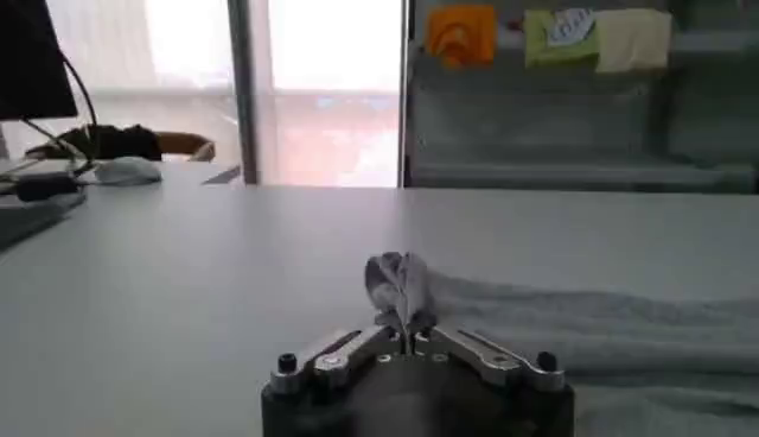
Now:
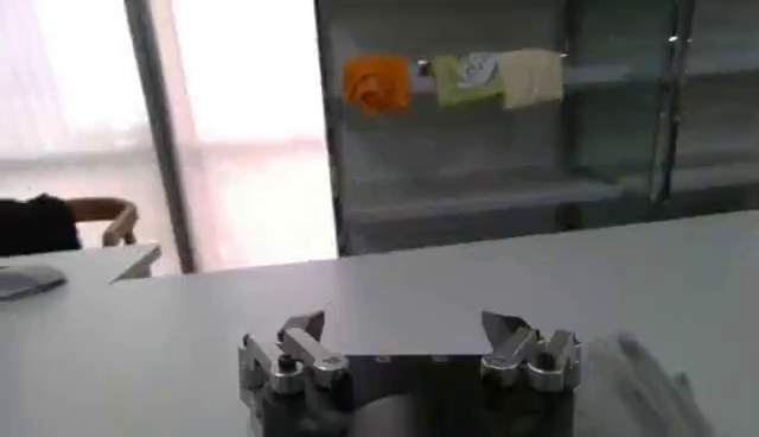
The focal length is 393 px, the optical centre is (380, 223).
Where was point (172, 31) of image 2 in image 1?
out of view
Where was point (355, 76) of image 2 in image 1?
[440, 25]
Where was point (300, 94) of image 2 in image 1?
[379, 49]
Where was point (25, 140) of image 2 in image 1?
[126, 74]
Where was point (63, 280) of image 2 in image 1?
[160, 178]
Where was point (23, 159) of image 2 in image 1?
[122, 92]
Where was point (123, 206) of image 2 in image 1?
[202, 143]
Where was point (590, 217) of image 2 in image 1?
hidden
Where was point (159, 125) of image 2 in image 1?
[242, 69]
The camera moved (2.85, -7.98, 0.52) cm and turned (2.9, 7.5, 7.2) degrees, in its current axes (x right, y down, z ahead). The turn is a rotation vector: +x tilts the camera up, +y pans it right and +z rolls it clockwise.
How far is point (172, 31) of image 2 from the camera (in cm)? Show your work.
Match in image 1: out of view, so can't triangulate
Depth ≈ 153.6 cm
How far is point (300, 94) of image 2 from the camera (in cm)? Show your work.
Match in image 1: (379, 49)
Lens distortion: small
With the camera's turn undone = (379, 49) rotated by (-2.9, -7.5, -7.2) degrees = (307, 75)
Parallax in y = 75 - 94 = -19 px
Pixels from centre = 75 - 223 = -148 px
Depth = (focal length × move down - pixels from centre × move ahead) / parallax = (393 × (-7.98) - (-148) × 0.52) / (-19) = (-3136.14 - (-76.96)) / (-19) = -3059.18 / (-19) = 161.0 cm
